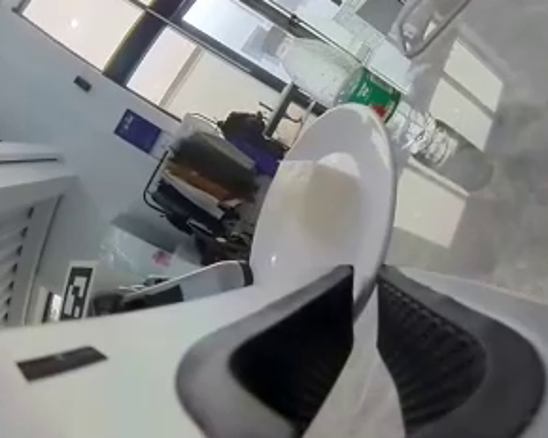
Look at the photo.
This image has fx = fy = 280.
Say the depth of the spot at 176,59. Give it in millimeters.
About 3211 mm.
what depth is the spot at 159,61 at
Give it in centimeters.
About 319.2 cm.
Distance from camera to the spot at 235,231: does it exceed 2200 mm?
Yes.
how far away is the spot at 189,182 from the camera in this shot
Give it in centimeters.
About 282.4 cm.
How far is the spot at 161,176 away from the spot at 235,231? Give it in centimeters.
About 90.1 cm.
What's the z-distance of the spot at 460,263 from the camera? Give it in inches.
About 8.4 in.
